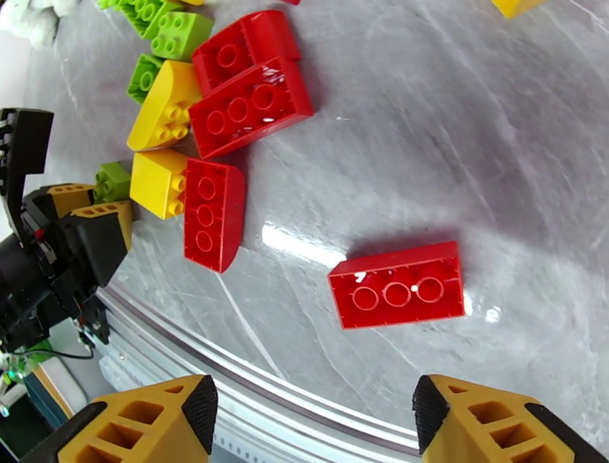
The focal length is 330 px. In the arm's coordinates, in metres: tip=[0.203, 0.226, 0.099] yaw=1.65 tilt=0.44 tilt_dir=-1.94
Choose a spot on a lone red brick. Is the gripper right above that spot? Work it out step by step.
Lone red brick: at (397, 285)
Where the gripper would land: (374, 296)
Error right in the picture ≈ 0.010 m
Error up in the picture ≈ 0.005 m
Picture right, in the arm's axes = (cos(yaw), sin(yaw)) = (cos(1.65), sin(1.65)) = (-0.079, 0.997)
Picture up, in the arm's axes = (-sin(yaw), cos(yaw)) = (-0.997, -0.079)
Move = error right × picture right + error up × picture up = 0.010 × (-0.079, 0.997) + 0.005 × (-0.997, -0.079) = (-0.006, 0.010) m
New position = tip + move = (0.203, 0.226) + (-0.006, 0.010) = (0.197, 0.236) m
Distance to move = √((-0.006)² + 0.010²) = 0.012 m
Lined up (within 0.02 m)? 0.012 < 0.02, so yes
